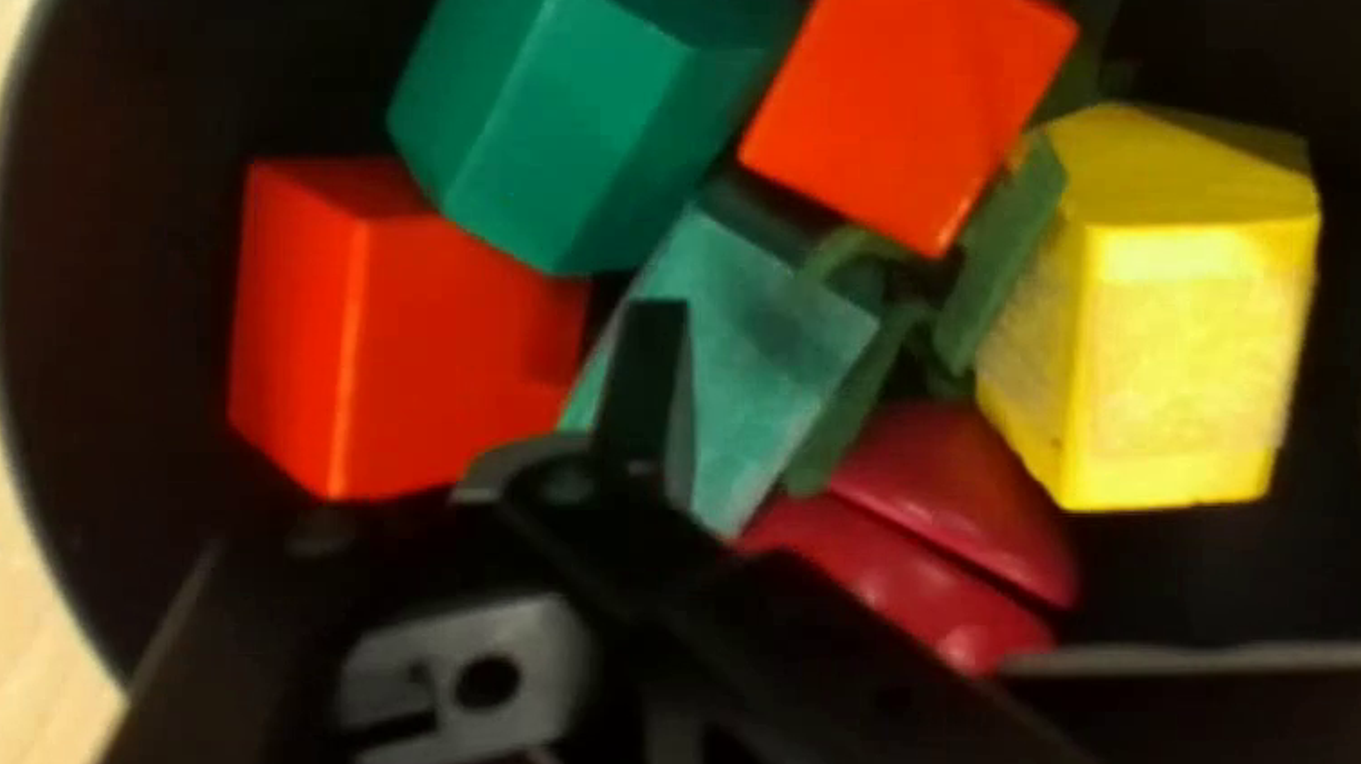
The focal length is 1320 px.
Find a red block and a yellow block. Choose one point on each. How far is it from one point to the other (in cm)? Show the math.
Red block: at (397, 348), depth ≈ 15.9 cm
Yellow block: at (1163, 348), depth ≈ 15.2 cm
Gap across the image ≈ 9.0 cm
Depth gap = 15.9 - 15.2 = 0.7 cm
Straight-line distance = √(gap across the image² + depth gap²) = √(9.0² + 0.7²) = 9.0 cm
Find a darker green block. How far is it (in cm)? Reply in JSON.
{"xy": [581, 58], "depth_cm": 14.5}
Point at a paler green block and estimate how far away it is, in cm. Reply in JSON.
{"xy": [761, 368], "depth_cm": 16.3}
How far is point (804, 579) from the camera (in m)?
0.094
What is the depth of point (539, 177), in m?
0.153
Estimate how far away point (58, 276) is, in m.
0.143
